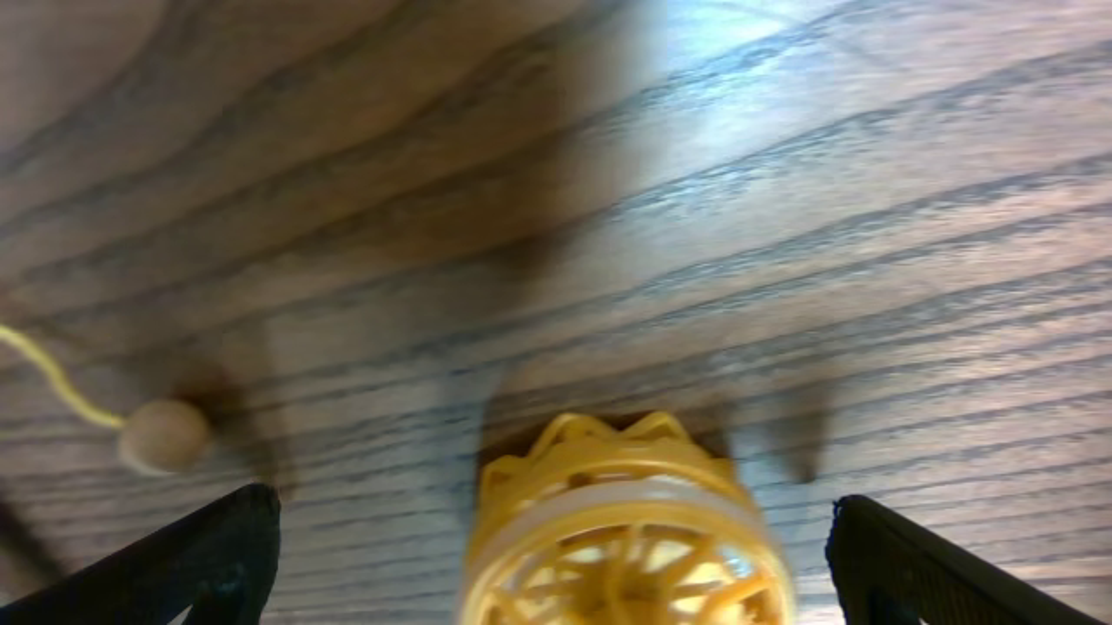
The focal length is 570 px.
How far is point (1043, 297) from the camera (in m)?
0.090
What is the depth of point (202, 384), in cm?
9.3
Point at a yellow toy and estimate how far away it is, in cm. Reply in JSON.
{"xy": [622, 540], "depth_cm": 7.8}
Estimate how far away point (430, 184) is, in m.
0.081
